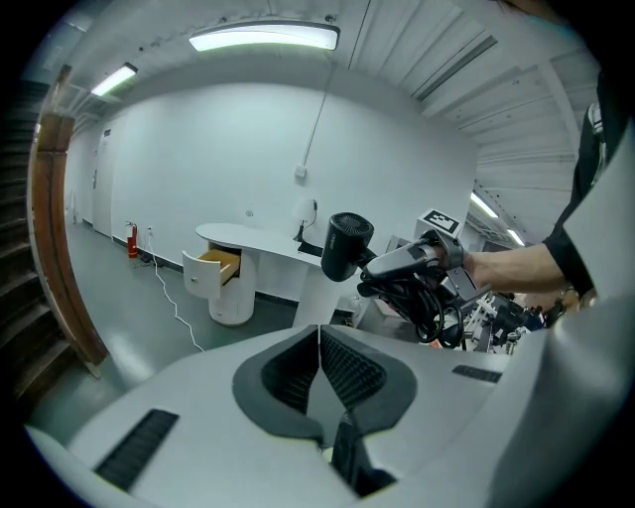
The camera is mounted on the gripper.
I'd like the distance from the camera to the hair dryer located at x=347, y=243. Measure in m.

roughly 0.217 m

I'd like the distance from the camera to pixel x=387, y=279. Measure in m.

roughly 0.181 m

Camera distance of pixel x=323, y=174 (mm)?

roughly 1211 mm

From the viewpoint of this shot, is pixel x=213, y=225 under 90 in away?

yes

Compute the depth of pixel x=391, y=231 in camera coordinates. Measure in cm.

roughly 136.9 cm

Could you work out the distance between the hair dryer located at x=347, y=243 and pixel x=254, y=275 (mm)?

roughly 1021 mm

